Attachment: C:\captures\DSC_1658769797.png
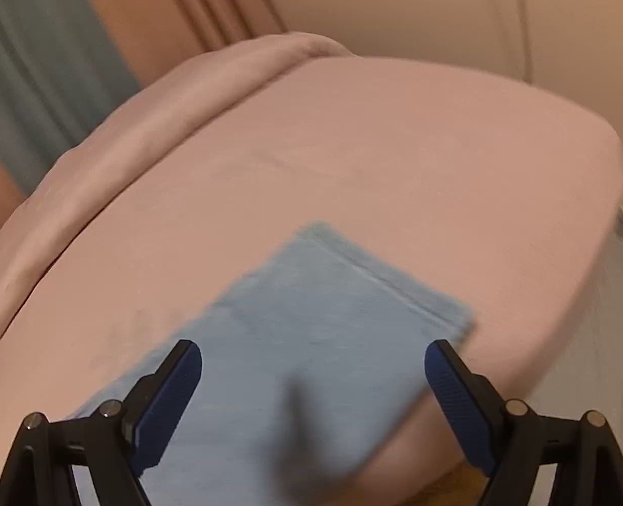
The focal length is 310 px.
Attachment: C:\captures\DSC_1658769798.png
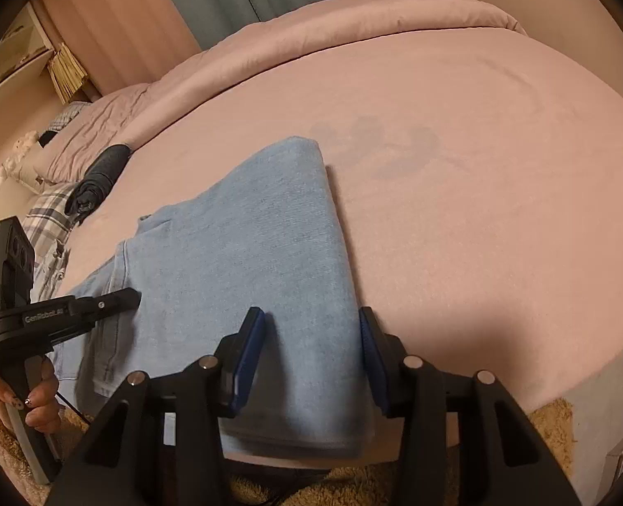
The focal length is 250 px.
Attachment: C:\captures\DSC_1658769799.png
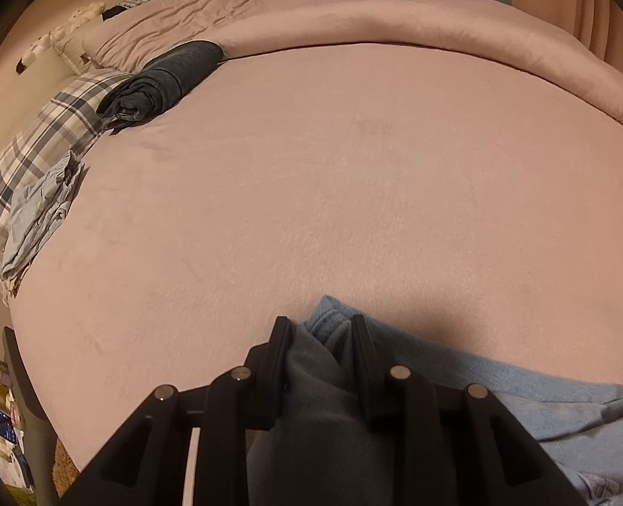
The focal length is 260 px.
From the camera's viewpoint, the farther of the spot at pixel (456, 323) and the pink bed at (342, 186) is the pink bed at (342, 186).
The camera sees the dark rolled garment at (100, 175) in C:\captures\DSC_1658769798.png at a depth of 48.1 cm.
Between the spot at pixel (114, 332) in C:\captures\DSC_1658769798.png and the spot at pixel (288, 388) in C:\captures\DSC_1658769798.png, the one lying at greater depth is the spot at pixel (114, 332) in C:\captures\DSC_1658769798.png.
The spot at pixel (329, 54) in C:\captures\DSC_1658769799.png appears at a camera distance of 32.0 cm.
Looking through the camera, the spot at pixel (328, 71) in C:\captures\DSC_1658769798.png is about 35.0 cm away.
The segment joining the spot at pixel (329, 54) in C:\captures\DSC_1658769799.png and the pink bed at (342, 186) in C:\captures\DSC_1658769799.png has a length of 31.5 cm.
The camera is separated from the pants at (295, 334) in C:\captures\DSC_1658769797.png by 20.6 cm.
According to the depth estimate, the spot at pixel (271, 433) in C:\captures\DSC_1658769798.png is 9.3 cm from the camera.
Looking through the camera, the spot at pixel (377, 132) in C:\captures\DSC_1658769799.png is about 18.4 cm away.
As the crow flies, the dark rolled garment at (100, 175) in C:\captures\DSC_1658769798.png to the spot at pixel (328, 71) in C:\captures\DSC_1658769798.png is 62.2 cm.
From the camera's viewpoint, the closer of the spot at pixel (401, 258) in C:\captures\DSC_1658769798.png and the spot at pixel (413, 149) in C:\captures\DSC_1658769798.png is the spot at pixel (401, 258) in C:\captures\DSC_1658769798.png.
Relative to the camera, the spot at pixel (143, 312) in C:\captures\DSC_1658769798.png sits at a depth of 17.1 cm.
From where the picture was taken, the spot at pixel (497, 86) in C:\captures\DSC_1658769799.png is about 21.3 cm away.
